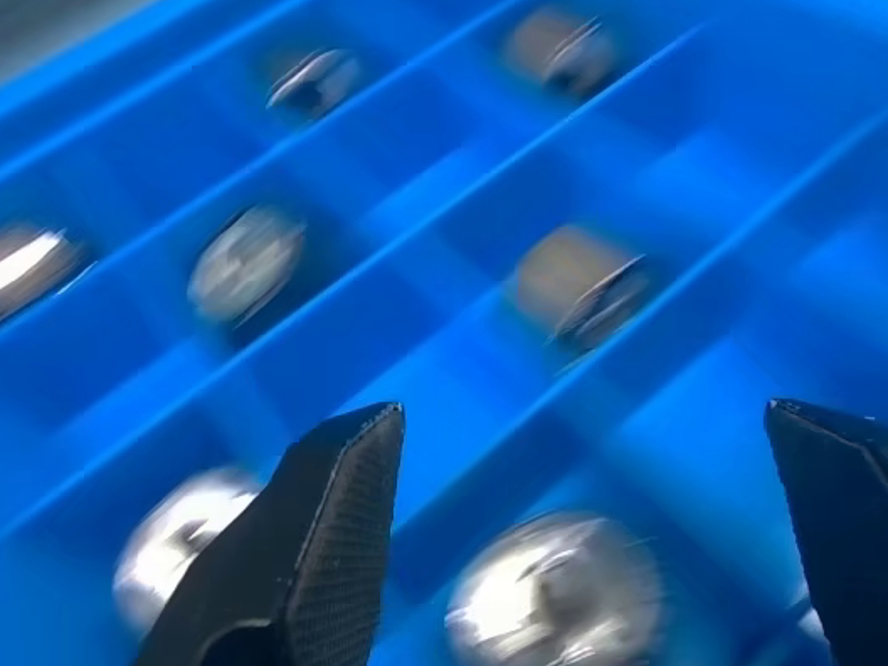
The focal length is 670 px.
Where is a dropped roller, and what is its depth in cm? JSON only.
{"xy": [554, 606], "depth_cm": 11.5}
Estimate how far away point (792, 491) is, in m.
0.095
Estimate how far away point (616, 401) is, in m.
0.142
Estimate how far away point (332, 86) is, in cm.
20.9
